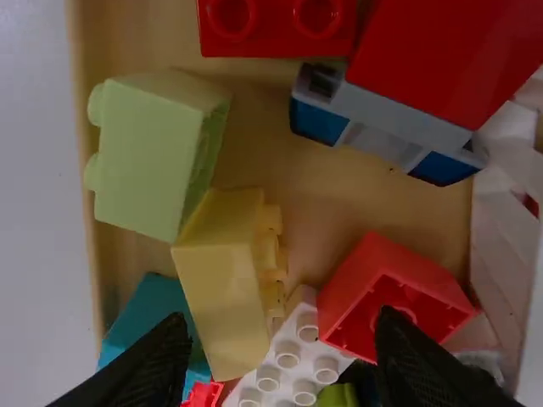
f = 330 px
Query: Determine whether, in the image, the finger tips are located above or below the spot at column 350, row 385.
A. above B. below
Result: A. above
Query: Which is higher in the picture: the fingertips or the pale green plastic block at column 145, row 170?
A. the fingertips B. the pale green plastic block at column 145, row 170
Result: B. the pale green plastic block at column 145, row 170
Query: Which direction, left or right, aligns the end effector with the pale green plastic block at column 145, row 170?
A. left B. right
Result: A. left
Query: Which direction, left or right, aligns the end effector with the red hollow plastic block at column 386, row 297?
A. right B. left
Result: A. right
